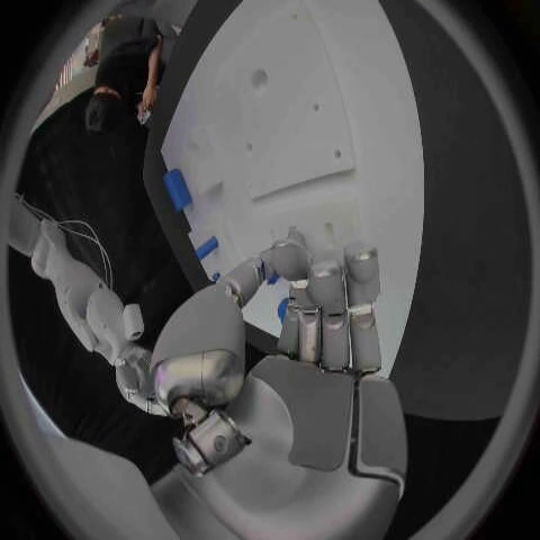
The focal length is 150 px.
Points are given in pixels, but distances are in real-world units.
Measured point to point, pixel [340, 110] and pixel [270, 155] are 67 millimeters apart.
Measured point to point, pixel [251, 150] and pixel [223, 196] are 78 millimeters apart.
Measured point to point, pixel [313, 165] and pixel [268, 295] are 171 millimeters apart.
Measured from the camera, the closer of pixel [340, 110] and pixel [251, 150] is pixel [340, 110].
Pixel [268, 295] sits 242 millimeters from the camera.
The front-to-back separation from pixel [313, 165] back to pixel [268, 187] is 33 millimeters.
